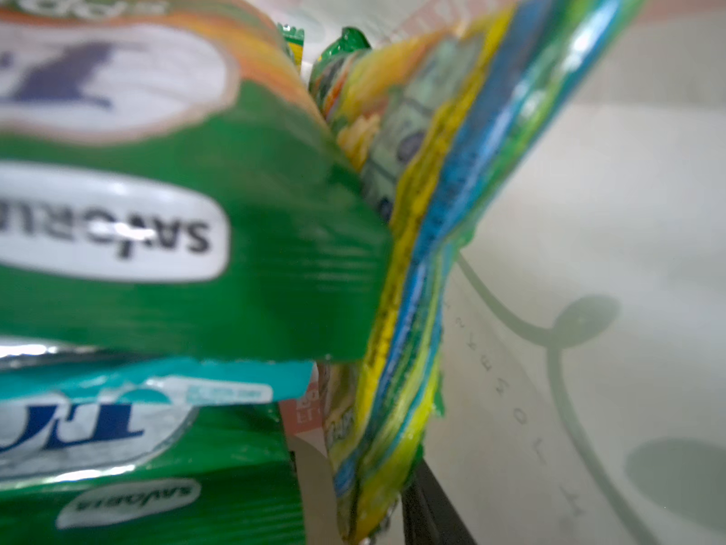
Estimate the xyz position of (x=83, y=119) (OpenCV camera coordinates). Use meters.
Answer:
(-0.047, -0.024, 0.051)

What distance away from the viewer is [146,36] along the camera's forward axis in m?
0.062

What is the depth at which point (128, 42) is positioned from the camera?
0.200 feet

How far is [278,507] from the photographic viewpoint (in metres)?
0.064

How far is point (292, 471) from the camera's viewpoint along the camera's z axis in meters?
0.076

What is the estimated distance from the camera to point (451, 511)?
6.5 centimetres

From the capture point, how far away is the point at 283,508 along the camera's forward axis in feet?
0.216

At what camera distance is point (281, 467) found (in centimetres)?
9.4

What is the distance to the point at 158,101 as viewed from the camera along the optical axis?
5.6 cm

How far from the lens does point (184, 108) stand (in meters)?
0.057
